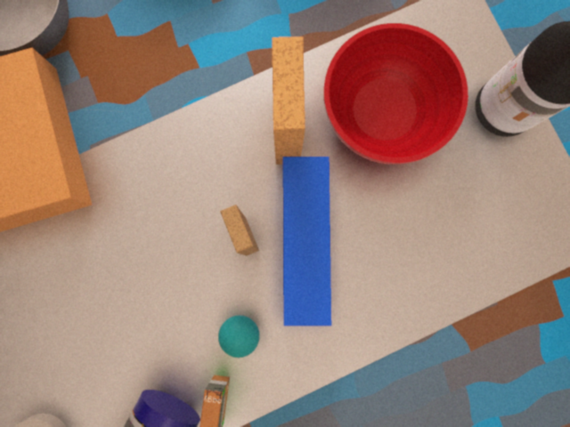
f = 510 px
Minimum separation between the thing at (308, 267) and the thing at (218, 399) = 3.0 inches
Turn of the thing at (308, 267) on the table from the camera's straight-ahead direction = 2 deg
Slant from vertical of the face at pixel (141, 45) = 90 deg
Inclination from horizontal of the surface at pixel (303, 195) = 0 deg
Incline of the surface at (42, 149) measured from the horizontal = 0 deg
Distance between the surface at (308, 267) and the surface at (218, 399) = 5.5 inches
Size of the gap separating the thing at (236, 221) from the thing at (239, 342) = 2.3 inches
